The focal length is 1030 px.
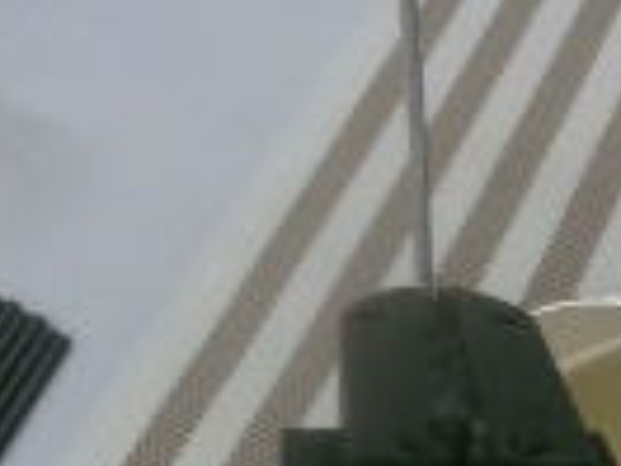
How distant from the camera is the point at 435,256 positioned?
0.867 ft

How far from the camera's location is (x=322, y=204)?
0.918 feet

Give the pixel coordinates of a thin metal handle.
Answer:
[416, 96]

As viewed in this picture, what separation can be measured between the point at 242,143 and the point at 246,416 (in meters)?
0.087

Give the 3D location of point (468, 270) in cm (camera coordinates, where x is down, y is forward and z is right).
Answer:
(1.0, 26.0, 4.0)

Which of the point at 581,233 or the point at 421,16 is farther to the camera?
the point at 421,16

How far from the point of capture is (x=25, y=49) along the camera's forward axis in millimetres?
335

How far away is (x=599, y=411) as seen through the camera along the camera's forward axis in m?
0.168

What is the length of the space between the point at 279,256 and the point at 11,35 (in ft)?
0.437

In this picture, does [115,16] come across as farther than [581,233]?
Yes

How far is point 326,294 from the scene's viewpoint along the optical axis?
0.262 m

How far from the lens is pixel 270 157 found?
0.293m

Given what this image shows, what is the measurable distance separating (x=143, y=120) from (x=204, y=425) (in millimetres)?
105

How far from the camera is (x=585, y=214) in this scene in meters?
0.264

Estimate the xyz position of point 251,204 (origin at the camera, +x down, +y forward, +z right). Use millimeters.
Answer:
(-7, 284, -16)

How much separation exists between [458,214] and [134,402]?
0.097 meters

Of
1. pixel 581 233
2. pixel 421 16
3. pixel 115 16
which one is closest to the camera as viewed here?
pixel 581 233

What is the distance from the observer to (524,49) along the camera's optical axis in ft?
0.989
